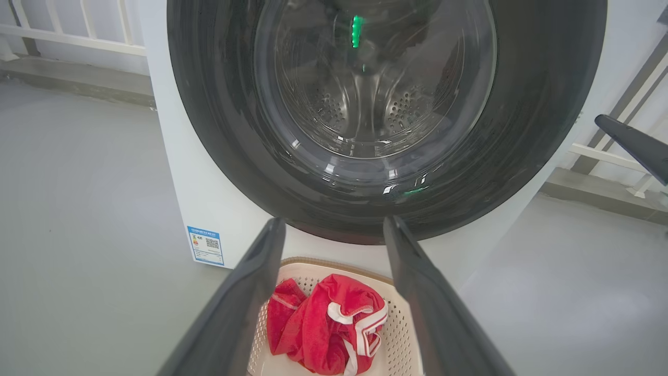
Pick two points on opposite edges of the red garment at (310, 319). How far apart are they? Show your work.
Real span ≈ 20.8 cm
Edges: (268, 308), (380, 337)
Apparent span = √((380 - 268)² + (337 - 308)²) = 116 px
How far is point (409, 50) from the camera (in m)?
0.324
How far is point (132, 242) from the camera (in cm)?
62.2
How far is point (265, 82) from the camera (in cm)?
35.3
